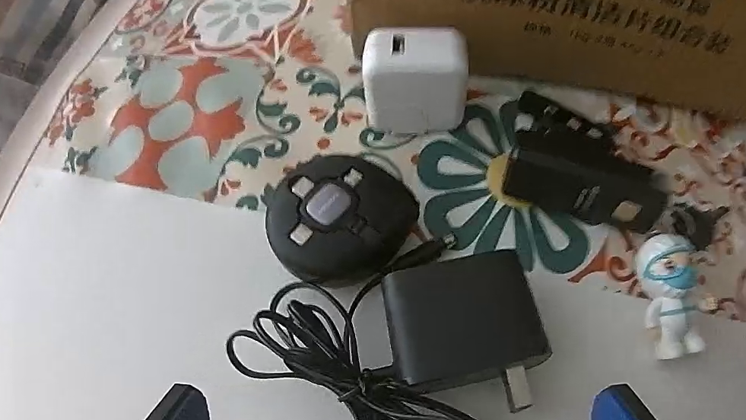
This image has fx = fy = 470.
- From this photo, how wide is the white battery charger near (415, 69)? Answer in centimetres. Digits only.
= 4.4
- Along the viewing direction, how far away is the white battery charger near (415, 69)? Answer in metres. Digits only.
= 0.182
